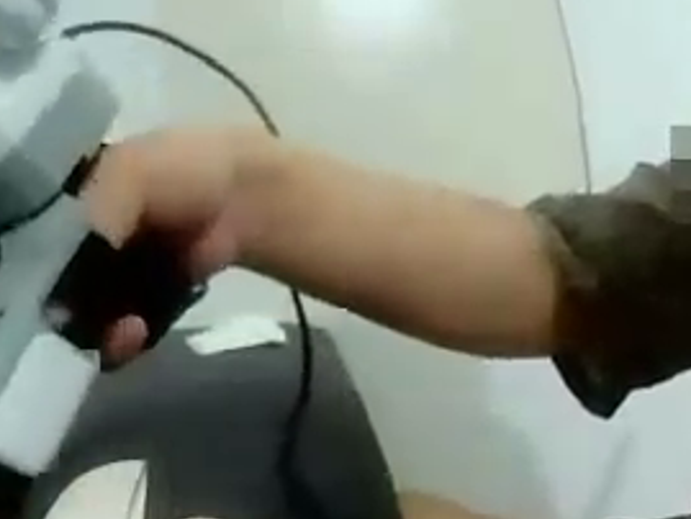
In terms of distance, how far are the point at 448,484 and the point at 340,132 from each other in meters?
0.52

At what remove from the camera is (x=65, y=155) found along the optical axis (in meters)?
0.13

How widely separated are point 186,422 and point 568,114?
71.9cm

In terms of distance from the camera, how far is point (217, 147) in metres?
0.20

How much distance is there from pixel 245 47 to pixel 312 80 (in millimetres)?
97

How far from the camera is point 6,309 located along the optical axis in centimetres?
11.0

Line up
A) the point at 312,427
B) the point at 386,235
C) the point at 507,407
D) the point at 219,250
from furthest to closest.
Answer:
the point at 507,407 → the point at 312,427 → the point at 386,235 → the point at 219,250

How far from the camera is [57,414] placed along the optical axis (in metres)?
0.10

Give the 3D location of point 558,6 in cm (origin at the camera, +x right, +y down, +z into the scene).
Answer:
(35.4, -41.2, 75.0)

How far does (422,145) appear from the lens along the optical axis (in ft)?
2.40

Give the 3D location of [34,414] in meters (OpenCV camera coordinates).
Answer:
(-0.066, 0.031, 0.099)

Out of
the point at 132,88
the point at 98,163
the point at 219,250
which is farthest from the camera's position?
the point at 132,88

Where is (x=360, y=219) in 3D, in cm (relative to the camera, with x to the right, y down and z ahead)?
(0.7, -1.7, 23.3)

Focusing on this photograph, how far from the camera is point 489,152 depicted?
746 millimetres

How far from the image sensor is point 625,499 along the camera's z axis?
32.20 inches

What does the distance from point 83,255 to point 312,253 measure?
0.12m

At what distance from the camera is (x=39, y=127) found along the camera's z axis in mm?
117

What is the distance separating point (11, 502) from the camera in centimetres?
9.4

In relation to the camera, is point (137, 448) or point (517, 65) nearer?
point (137, 448)

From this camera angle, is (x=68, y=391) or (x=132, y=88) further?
(x=132, y=88)

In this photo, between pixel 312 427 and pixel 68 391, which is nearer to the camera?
pixel 68 391

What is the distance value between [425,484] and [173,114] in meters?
0.62

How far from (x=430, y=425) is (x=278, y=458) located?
0.54 m
